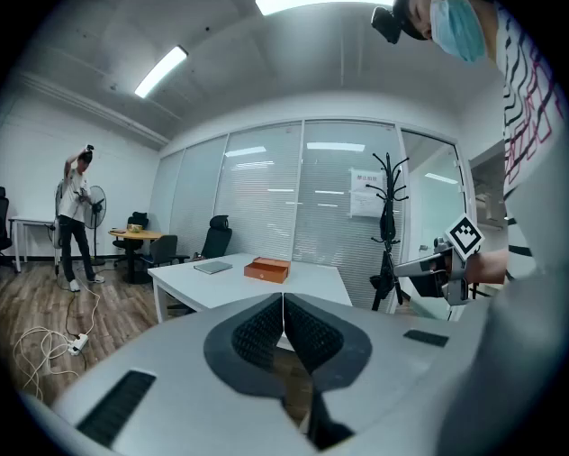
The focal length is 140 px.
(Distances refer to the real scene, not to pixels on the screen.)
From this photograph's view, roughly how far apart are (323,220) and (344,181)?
17.96 inches

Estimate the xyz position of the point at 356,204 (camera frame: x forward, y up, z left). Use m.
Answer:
(1.235, 0.234, -0.712)

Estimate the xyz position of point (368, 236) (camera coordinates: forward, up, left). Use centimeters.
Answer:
(119.4, -8.3, -81.3)

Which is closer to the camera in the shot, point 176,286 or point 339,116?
point 176,286

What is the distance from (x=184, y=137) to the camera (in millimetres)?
2104

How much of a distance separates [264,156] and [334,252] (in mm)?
1374

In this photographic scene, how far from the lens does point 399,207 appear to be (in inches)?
43.99

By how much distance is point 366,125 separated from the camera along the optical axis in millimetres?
1226

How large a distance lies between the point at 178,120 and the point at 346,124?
3634 mm

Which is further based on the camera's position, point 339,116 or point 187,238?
point 187,238

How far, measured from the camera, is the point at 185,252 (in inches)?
73.51

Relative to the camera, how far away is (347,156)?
128.5cm

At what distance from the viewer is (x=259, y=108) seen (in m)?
1.64

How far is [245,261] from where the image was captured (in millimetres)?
1133

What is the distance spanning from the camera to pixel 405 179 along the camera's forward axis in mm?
1084

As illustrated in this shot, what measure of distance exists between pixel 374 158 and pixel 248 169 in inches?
58.09

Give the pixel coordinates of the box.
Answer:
[266,268]

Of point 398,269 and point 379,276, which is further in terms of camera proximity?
point 379,276
